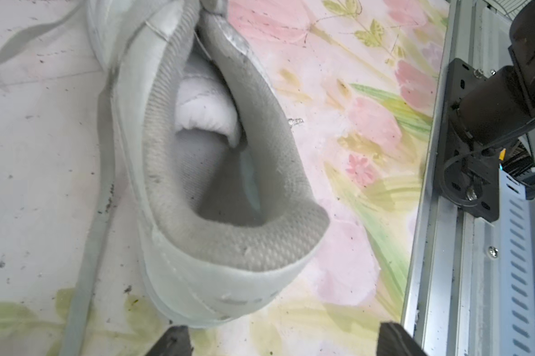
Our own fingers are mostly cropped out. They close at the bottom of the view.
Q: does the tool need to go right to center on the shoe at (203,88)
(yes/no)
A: no
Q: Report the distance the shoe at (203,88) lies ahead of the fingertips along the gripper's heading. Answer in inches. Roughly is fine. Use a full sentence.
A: The remaining forward travel before the fingers are even with the shoe at (203,88) is 3in.
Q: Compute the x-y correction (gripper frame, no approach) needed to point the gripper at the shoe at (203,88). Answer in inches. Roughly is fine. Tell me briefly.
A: Go 2in to the left and 2in up.
